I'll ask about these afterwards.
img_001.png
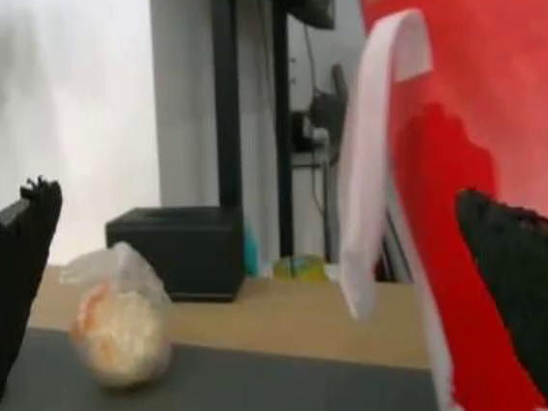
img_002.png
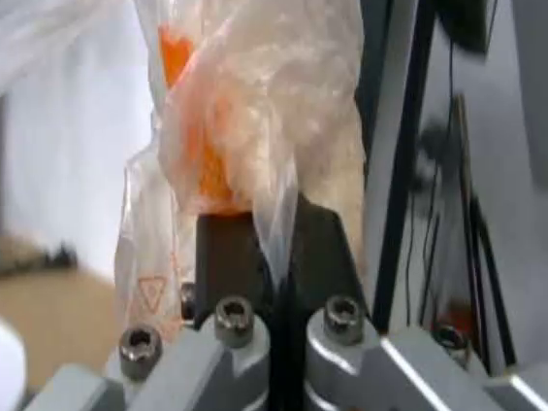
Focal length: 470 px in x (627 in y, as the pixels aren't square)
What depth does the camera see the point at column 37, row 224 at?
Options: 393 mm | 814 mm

814 mm

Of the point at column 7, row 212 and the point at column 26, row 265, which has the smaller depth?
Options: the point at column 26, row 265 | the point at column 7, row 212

the point at column 26, row 265

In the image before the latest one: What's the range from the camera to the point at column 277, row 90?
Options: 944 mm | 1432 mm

1432 mm

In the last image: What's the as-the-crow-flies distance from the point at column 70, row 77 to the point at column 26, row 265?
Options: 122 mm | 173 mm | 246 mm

246 mm

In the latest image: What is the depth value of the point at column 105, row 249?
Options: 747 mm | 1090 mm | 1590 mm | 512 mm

747 mm

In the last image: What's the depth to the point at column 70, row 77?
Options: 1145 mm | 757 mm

757 mm

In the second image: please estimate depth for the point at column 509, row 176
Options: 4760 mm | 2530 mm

2530 mm

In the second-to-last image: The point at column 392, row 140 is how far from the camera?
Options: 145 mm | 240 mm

240 mm

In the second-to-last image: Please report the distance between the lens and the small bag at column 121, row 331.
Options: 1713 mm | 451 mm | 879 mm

451 mm

